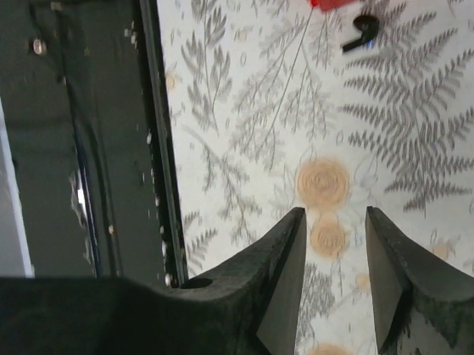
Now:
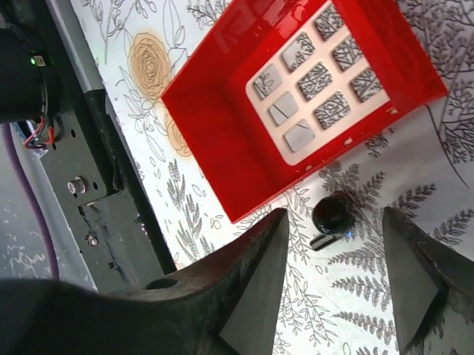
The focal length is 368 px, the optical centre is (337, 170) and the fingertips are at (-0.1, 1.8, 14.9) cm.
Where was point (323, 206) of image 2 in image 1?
[359, 19]
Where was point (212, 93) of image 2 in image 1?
out of view
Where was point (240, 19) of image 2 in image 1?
out of view
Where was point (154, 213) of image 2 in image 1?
[159, 23]
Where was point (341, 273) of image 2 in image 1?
[354, 74]
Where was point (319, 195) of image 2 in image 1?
[354, 15]
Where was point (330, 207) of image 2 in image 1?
[367, 18]
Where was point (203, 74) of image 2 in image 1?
out of view
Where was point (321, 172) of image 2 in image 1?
out of view
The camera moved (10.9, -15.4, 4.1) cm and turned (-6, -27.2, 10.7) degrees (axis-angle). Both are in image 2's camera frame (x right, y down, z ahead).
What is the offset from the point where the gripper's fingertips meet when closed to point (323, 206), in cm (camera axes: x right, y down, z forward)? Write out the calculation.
In image 1: (359, 19)
Lens distortion: small
Corrected for the turn = (359, 19) rotated by (6, 27.2, -10.7) degrees = (519, -74)
Parallax in y = -74 - 206 = -280 px
Pixels from centre = -74 - 170 = -244 px
Depth = (focal length · move down - pixels from centre · move ahead) / parallax = (368 · (-15.4) - (-244) · 4.1) / (-280) = (-5667.2 - (-1000.4)) / (-280) = -4666.8 / (-280) = 16.7 cm
Right of the camera = (x - centre x) · depth / focal length = (323 - 337) · 16.7 / 368 = -0.6 cm
Down from the camera = (y - centre y) · depth / focal length = (206 - 170) · 16.7 / 368 = 1.6 cm
From the fingertips = (right, down, depth) - fingertips = (-0.6, 1.6, 16.7) - (-0.1, 1.8, 14.9) = (-0.5, -0.2, 1.8) cm
Would the fingertips close on that exact spot? maybe
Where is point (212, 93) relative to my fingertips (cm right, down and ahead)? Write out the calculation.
In image 1: out of view, so can't triangulate
Estimated depth ≈ 17.4 cm
Right of the camera = (x - centre x) · depth / focal length = (212 - 337) · 17.4 / 368 = -5.9 cm
Down from the camera = (y - centre y) · depth / focal length = (93 - 170) · 17.4 / 368 = -3.6 cm
From the fingertips = (right, down, depth) - fingertips = (-5.9, -3.6, 17.4) - (-0.1, 1.8, 14.9) = (-5.8, -5.4, 2.5) cm
Would the fingertips close on that exact spot? no
